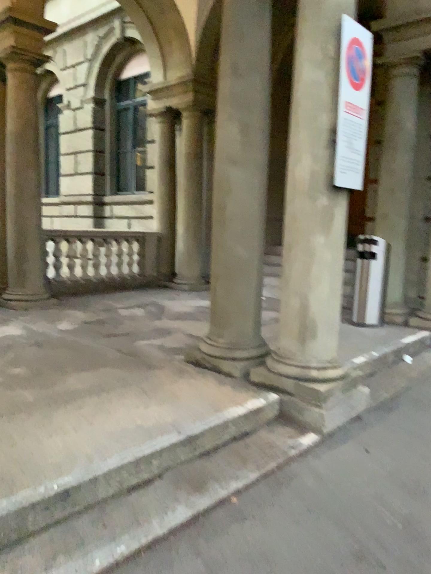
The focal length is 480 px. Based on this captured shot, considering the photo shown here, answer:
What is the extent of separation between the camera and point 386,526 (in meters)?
2.16

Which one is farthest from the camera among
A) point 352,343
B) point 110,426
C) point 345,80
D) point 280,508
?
point 352,343

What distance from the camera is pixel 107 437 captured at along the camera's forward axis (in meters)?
2.47

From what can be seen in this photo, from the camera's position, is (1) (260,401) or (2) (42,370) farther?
(2) (42,370)

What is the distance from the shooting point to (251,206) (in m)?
3.53

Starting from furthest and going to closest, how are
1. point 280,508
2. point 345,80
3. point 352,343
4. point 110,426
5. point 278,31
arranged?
point 352,343
point 278,31
point 345,80
point 110,426
point 280,508

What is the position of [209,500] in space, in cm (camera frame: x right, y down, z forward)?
(-3, 103, 225)

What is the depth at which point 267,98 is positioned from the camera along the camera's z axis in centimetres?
347

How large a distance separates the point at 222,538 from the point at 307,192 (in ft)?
6.79

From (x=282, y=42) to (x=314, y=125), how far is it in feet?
2.69

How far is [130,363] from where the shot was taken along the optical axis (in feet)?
12.6

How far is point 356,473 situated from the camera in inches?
103

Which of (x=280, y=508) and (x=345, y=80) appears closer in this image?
(x=280, y=508)

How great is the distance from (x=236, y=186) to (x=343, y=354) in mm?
1933

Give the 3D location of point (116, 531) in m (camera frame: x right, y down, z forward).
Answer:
(-0.41, 1.04, 1.98)

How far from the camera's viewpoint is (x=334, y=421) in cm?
303

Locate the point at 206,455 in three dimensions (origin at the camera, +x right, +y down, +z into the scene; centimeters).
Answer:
(-4, 96, 262)

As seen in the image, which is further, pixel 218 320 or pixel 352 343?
pixel 352 343

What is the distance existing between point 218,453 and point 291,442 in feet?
1.58

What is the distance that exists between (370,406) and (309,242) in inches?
50.4

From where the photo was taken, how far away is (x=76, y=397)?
3021 millimetres

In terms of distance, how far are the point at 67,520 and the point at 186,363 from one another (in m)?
1.90

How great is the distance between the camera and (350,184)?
3076 millimetres
